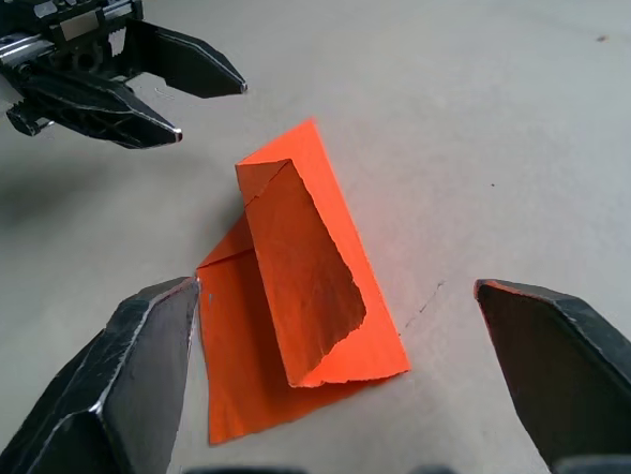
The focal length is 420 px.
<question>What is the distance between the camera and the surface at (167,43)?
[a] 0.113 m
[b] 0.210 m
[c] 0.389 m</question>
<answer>b</answer>
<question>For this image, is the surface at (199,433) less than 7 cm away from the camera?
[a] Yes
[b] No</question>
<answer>b</answer>
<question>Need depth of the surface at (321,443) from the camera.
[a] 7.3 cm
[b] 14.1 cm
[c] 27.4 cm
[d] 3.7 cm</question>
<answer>b</answer>
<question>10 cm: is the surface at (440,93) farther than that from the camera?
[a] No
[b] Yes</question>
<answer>b</answer>
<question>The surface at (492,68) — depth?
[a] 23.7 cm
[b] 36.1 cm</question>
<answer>a</answer>
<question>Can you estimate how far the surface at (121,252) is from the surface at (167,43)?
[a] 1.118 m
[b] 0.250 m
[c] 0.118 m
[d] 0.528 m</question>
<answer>c</answer>
